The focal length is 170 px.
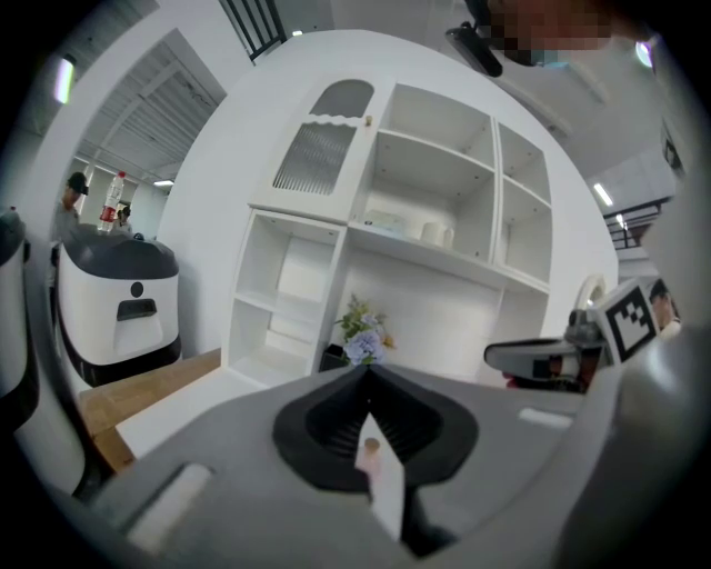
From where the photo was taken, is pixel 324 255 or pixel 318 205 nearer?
pixel 318 205

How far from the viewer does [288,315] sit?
0.411m

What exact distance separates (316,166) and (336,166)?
5.6 cm

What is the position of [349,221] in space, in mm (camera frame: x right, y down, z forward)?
(-29, -155, 403)

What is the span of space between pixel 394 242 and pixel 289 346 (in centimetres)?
57.3

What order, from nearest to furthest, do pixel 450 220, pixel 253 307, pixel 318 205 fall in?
pixel 318 205
pixel 253 307
pixel 450 220

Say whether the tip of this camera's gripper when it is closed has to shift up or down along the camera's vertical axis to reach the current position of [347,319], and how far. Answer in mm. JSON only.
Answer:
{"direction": "down", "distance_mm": 73}

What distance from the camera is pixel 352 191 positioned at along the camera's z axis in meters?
0.387

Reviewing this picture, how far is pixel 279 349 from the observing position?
63.4 cm

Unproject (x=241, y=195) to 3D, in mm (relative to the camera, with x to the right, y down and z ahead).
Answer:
(-574, -426, 651)

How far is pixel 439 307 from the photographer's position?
2.129ft

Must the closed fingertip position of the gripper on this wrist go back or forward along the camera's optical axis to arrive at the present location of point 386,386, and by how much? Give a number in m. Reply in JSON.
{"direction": "back", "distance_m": 0.025}

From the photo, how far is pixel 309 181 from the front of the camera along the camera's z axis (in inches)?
15.49

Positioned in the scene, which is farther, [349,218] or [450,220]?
[450,220]

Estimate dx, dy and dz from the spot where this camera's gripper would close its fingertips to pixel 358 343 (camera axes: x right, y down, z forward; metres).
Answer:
(-0.016, 0.114, 0.336)

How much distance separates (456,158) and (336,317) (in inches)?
27.42

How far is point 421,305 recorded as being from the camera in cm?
65.0

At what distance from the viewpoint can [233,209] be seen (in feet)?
2.140

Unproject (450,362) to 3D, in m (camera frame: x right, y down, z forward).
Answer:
(0.394, 0.351, 0.649)

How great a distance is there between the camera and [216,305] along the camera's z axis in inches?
25.92

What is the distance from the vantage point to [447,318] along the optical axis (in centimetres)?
64.8

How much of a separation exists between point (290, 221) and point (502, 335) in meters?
0.900

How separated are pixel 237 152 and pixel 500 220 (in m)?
1.235

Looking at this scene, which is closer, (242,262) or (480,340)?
(242,262)

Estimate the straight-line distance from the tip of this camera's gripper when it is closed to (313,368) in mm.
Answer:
404

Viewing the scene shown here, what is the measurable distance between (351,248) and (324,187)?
0.761ft

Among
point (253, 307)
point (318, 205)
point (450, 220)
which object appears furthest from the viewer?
point (450, 220)
